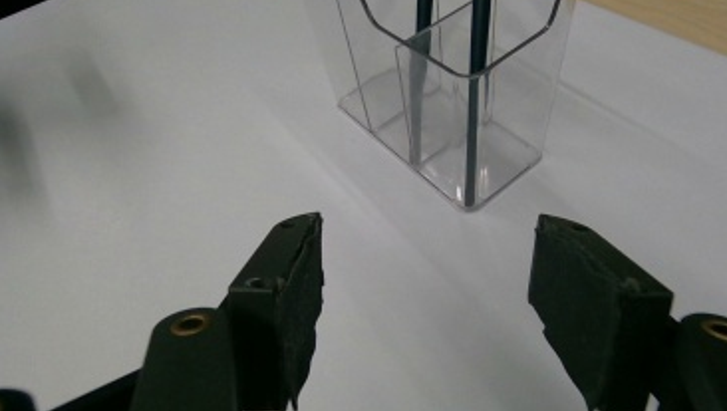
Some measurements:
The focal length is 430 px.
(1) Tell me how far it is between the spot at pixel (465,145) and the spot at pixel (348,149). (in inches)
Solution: about 3.9 inches
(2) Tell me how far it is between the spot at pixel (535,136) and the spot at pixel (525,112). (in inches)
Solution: about 1.1 inches
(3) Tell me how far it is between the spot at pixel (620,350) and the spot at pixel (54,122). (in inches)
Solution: about 16.0 inches
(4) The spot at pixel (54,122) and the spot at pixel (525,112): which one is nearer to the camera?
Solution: the spot at pixel (525,112)
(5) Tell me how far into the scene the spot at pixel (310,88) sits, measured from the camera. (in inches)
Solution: about 12.0 inches
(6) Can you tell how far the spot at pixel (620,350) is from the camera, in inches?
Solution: about 2.7 inches
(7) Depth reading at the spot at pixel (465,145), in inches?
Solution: about 7.1 inches
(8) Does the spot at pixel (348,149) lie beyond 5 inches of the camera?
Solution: yes
